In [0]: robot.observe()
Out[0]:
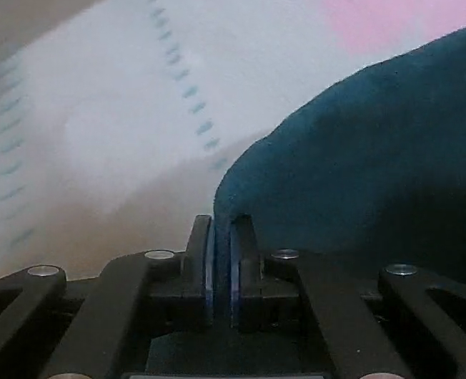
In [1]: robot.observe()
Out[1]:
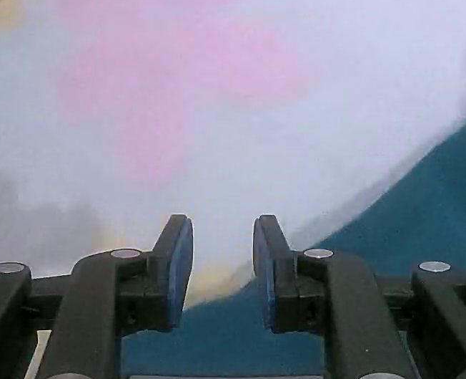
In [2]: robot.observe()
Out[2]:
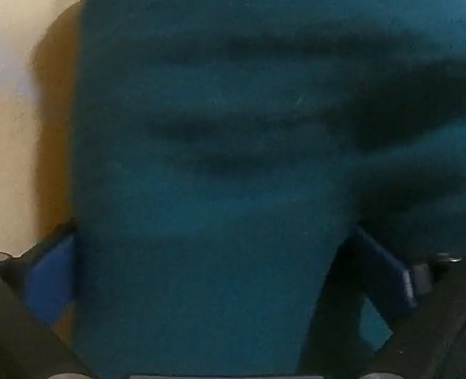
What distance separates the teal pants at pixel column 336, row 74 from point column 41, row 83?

103 millimetres

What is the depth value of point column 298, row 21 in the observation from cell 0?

396 millimetres

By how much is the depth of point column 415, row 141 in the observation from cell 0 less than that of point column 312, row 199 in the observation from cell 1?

195 millimetres

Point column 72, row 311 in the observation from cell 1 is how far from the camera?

82 millimetres

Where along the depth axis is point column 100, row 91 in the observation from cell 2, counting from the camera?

142 millimetres

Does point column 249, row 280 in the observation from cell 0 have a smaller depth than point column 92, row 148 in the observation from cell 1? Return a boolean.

true

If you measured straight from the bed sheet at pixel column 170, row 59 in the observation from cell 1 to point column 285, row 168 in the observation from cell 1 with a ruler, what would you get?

139 millimetres

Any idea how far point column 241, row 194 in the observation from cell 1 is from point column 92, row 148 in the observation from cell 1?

129 millimetres

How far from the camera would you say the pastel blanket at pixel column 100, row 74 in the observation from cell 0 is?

446 millimetres

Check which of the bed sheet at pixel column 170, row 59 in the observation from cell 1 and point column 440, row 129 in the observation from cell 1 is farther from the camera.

the bed sheet at pixel column 170, row 59 in the observation from cell 1

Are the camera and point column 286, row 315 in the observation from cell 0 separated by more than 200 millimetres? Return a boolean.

false

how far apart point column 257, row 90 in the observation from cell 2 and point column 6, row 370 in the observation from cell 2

97 millimetres

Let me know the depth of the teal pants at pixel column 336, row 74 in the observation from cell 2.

143 millimetres

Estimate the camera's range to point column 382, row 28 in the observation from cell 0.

365 millimetres

